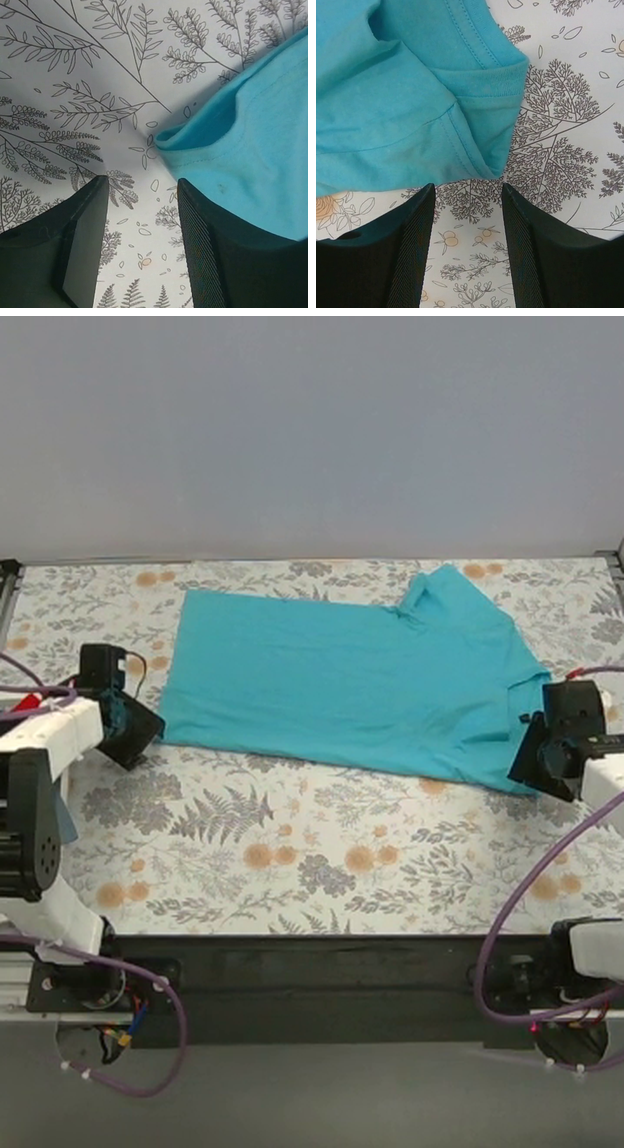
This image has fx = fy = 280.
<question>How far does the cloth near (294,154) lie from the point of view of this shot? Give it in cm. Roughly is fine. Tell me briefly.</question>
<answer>It's 19 centimetres away.</answer>
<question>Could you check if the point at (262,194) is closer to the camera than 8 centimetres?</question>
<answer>no</answer>
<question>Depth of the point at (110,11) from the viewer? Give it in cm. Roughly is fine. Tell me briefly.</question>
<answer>Close to 12 centimetres.</answer>
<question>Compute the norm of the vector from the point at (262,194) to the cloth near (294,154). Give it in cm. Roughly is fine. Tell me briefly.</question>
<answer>Around 3 centimetres, point to point.</answer>
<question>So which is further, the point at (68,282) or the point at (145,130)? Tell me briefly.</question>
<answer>The point at (145,130), by depth.</answer>
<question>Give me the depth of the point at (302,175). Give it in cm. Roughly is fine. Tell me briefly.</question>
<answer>Close to 21 centimetres.</answer>
